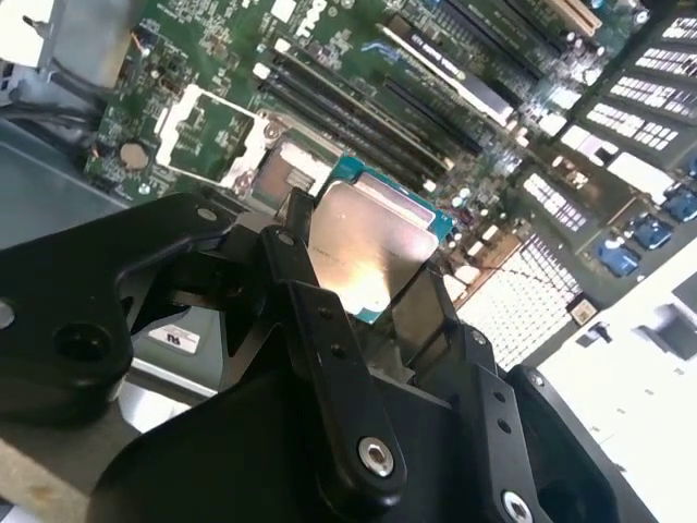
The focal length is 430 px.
**Find the cpu. Give the pixel, then the depth in centimetres. If it isn't there, say "NOT_FOUND".**
(369, 257), 14.3cm

